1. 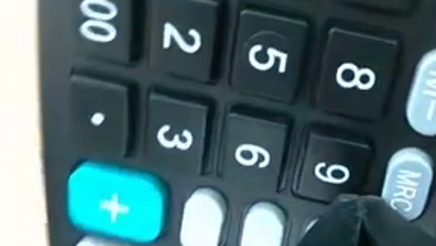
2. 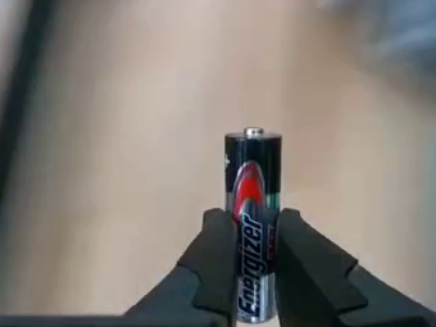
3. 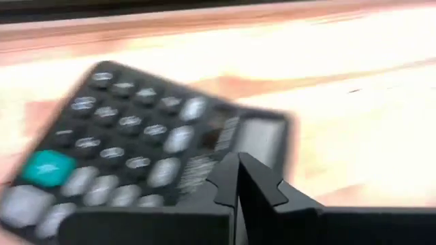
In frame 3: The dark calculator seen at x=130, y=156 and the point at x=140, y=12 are 0.13 m apart.
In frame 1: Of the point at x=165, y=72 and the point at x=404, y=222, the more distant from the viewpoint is the point at x=165, y=72.
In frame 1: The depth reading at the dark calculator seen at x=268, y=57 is 0.10 m.
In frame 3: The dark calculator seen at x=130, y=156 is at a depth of 0.15 m.
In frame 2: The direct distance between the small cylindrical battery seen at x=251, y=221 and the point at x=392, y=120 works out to 0.17 m.
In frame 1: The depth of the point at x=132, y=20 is 0.11 m.
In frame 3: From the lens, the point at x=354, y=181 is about 0.17 m away.
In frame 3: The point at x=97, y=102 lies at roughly 0.16 m from the camera.
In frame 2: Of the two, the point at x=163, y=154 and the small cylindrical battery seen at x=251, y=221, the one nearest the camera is the small cylindrical battery seen at x=251, y=221.
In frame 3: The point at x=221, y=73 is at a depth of 0.19 m.
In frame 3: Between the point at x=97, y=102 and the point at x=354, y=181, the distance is 0.21 m.
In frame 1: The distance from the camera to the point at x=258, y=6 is 0.10 m.
